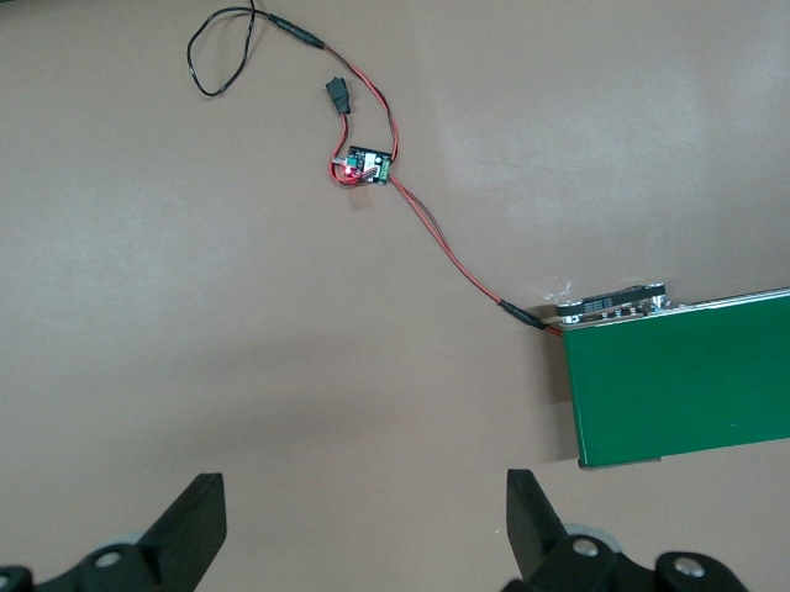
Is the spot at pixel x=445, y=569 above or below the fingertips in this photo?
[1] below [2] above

[1]

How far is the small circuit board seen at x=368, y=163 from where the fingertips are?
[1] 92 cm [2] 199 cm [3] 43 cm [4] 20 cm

[3]

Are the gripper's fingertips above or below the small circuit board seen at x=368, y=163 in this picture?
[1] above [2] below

[2]

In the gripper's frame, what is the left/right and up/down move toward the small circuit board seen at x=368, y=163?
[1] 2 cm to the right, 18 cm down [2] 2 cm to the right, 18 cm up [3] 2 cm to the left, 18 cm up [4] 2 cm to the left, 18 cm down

[3]

